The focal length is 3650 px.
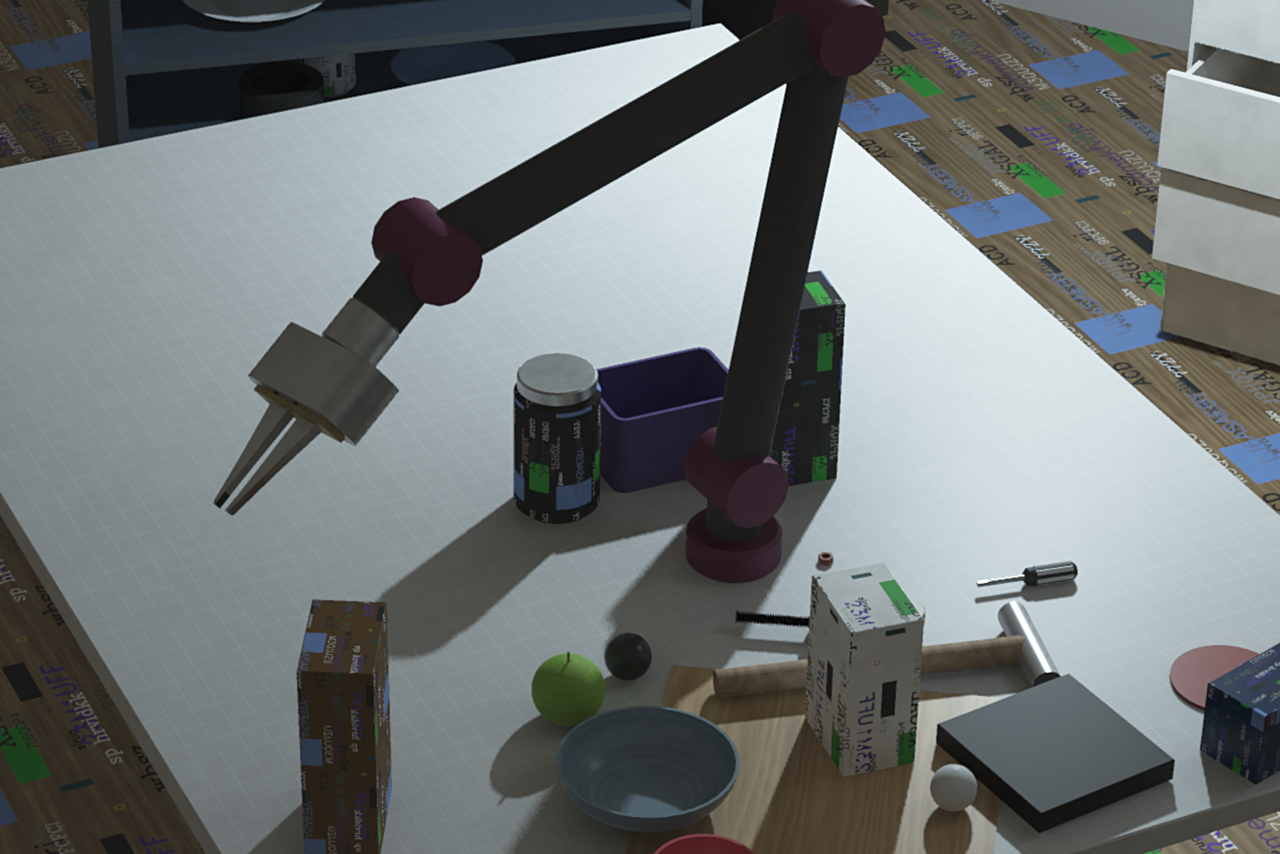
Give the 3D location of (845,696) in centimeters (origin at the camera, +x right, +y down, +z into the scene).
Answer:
(17.4, 22.9, 309.7)

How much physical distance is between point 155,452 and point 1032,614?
0.873 m

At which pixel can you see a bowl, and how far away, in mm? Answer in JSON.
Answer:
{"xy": [647, 767], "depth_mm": 3139}

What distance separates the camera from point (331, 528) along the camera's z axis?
3456 millimetres

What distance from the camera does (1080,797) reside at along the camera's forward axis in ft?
10.119

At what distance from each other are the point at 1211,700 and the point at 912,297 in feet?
2.681

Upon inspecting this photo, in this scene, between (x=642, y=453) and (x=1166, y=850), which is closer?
(x=642, y=453)

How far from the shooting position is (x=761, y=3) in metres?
4.863

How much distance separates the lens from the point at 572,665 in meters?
3.173

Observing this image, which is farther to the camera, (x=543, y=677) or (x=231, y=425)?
(x=231, y=425)

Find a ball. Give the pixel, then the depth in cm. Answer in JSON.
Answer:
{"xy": [953, 787], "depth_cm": 307.6}

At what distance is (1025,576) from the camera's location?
3.383 m

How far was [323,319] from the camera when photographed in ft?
12.422

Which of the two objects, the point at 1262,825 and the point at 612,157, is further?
the point at 1262,825

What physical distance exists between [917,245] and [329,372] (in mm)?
1060

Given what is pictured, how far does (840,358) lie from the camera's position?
346.9cm

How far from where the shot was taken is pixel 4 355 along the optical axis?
371.6 cm

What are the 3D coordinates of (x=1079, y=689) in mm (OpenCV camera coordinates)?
(387, 231, 3215)

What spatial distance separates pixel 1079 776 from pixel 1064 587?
320 millimetres
